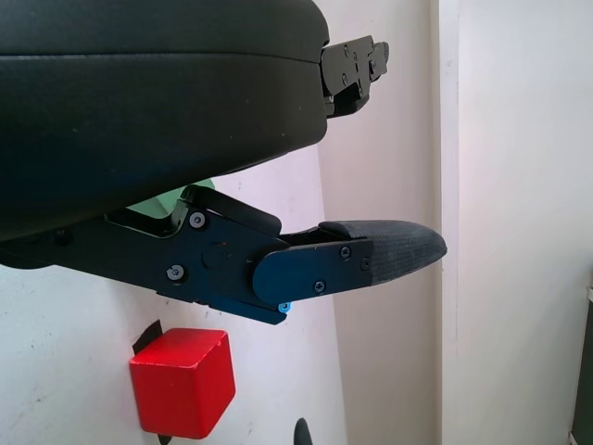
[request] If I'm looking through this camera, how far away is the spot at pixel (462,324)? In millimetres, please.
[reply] 703 mm
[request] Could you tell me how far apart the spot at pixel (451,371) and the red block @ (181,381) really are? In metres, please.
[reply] 0.610 m
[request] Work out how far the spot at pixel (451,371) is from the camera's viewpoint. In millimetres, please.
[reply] 660 mm
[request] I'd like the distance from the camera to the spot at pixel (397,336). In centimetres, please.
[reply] 71.0 cm
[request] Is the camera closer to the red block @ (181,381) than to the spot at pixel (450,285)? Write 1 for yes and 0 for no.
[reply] 1
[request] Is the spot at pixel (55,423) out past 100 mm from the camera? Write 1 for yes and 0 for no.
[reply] 1
